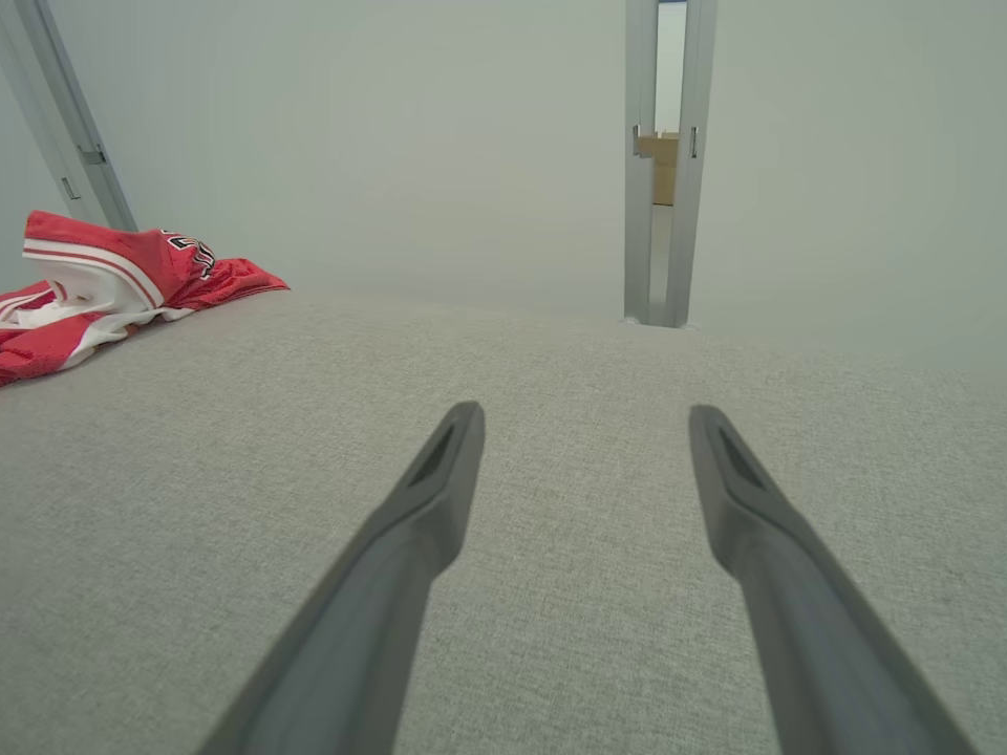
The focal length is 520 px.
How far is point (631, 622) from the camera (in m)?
0.209
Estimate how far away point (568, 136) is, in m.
0.681
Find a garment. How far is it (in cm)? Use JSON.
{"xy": [75, 304], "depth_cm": 45.4}
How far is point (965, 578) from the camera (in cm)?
21.9
